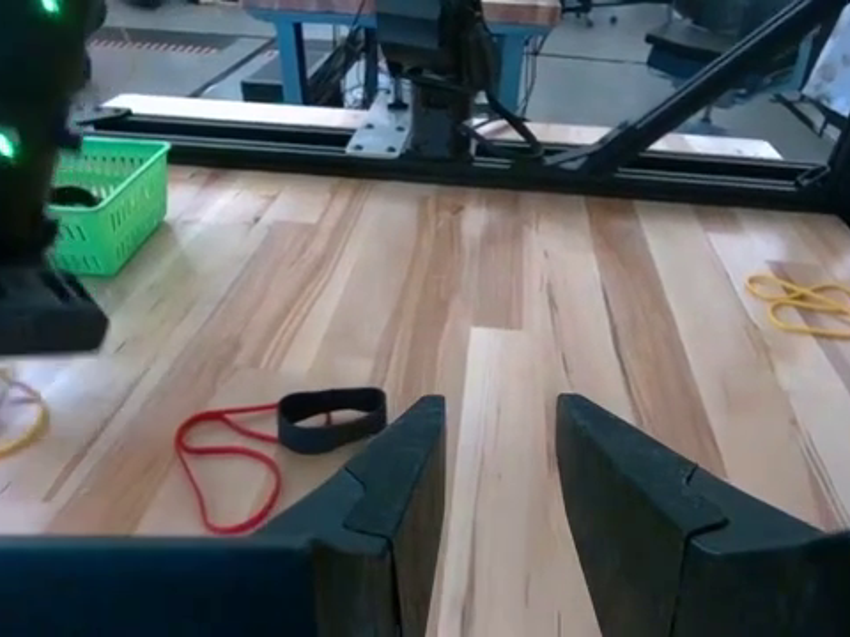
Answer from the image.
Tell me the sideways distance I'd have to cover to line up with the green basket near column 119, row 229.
23.4 centimetres to the left.
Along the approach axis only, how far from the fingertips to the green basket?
27.9 centimetres.
